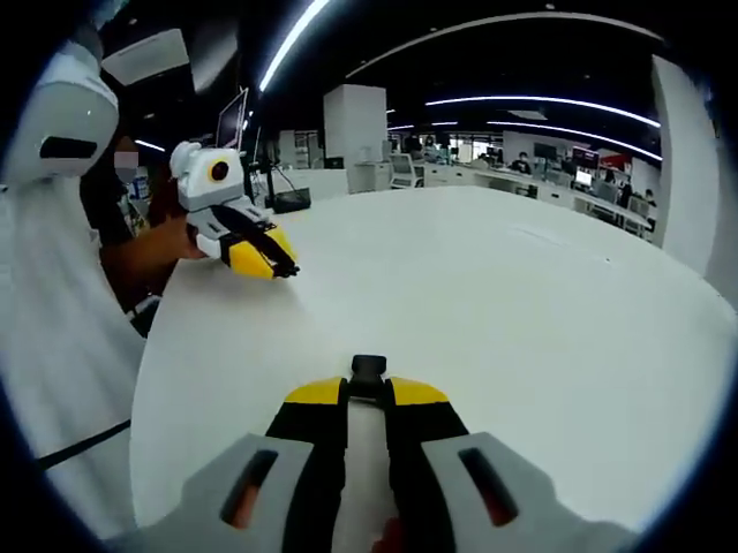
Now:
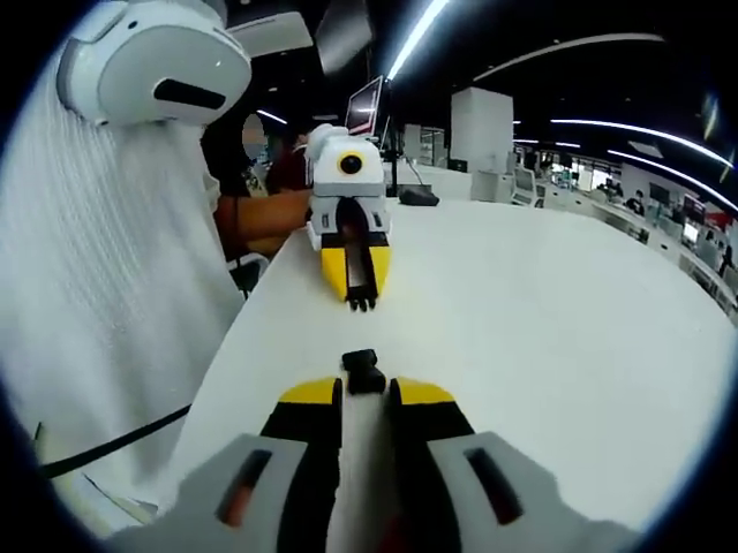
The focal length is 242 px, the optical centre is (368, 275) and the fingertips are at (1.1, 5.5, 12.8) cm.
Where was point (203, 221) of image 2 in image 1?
[96, 276]
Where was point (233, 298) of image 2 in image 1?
[138, 345]
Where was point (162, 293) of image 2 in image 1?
[77, 354]
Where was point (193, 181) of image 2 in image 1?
[79, 234]
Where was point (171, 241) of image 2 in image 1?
[71, 300]
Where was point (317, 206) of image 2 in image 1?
[198, 220]
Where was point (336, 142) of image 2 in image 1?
[202, 153]
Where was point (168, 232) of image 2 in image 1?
[67, 292]
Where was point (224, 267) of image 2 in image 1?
[124, 319]
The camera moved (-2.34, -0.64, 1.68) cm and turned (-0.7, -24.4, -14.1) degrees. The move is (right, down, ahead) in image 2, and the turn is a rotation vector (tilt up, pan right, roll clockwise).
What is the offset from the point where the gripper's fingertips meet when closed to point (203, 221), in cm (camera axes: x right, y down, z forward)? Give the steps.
Match in image 1: (96, 276)
Lens distortion: too large to triangulate
Depth by eye ≈ 21.3 cm
Right of the camera ≈ -18.0 cm
Down from the camera ≈ -5.8 cm
From the fingertips = (right, down, depth) - fingertips = (-18.0, -5.8, 21.3) - (1.1, 5.5, 12.8) = (-19.1, -11.3, 8.5) cm
Between the fingers? no
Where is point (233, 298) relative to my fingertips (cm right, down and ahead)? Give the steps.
Match in image 1: (138, 345)
Lens distortion: too large to triangulate
Depth by eye ≈ 25.2 cm
Right of the camera ≈ -16.0 cm
Down from the camera ≈ 2.8 cm
From the fingertips = (right, down, depth) - fingertips = (-16.0, 2.8, 25.2) - (1.1, 5.5, 12.8) = (-17.1, -2.7, 12.4) cm
Between the fingers? no
